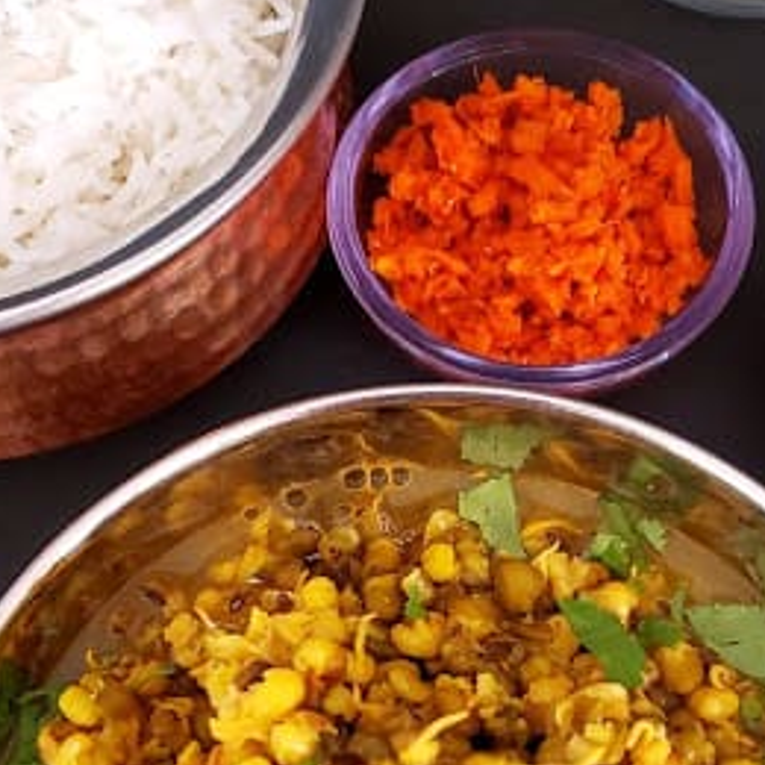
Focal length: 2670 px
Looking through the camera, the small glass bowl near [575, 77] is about 22.5 inches away.
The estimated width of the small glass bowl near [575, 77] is 3.5 inches.
